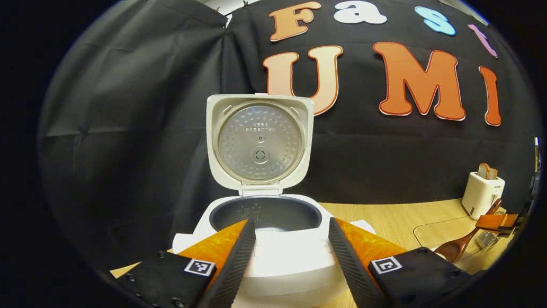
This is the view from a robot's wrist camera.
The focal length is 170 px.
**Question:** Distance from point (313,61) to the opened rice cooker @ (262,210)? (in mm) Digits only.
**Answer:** 587

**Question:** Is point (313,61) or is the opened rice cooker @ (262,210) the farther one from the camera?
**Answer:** point (313,61)

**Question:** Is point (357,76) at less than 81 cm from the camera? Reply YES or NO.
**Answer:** YES

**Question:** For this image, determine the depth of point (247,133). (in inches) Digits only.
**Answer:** 14.5

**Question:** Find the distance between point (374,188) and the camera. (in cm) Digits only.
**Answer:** 53.9

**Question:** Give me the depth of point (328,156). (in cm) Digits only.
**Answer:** 57.9

